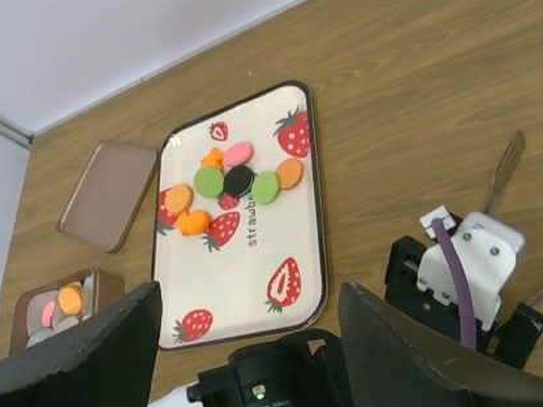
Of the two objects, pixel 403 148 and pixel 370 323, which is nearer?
pixel 370 323

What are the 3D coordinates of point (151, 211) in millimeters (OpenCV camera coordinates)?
(-187, 12, 786)

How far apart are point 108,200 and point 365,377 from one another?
2.607 ft

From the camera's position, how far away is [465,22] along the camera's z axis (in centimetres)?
62.9

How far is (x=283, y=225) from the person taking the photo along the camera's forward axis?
0.646 meters

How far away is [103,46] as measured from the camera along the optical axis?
90.4 centimetres

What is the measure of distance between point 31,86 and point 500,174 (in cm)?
86.6

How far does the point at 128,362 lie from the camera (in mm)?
104

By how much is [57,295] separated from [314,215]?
0.436 meters

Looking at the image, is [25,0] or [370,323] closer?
[370,323]

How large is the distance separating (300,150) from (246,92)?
160 millimetres

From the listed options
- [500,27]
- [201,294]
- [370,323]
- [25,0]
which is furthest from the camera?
[25,0]

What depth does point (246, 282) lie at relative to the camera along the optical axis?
64.2 centimetres

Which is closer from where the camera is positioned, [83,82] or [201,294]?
[201,294]

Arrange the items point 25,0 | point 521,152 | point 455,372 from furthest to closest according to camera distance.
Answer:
point 25,0 > point 521,152 > point 455,372

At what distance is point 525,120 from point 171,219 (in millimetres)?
474

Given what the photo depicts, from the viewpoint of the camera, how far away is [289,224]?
642mm

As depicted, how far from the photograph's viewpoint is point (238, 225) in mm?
683

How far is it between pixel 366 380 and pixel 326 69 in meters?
0.641

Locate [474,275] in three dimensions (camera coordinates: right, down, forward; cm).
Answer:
(13.4, 4.7, 34.0)

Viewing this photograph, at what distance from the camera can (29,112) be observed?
1.057 m

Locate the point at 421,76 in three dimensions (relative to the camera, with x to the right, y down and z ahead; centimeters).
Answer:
(18.2, -15.5, 63.0)

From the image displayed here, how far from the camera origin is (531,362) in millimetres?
461
